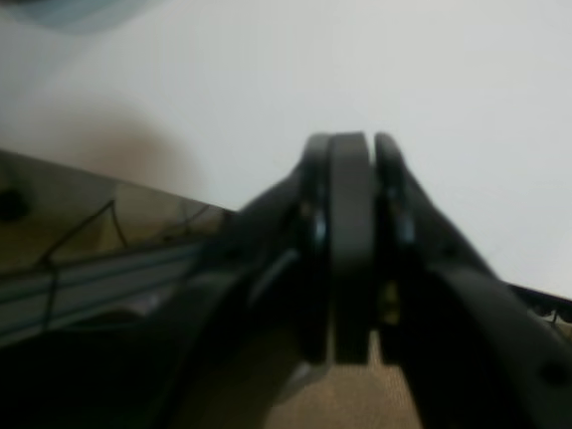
estimated depth of the spot at pixel (394,6) ... 20.3 centimetres
estimated depth of the spot at pixel (225,65) ... 22.7 centimetres
estimated depth of the spot at pixel (243,180) ... 22.6 centimetres
estimated depth of the spot at pixel (520,224) ... 19.2 centimetres
estimated depth of the spot at pixel (524,112) ... 18.9 centimetres
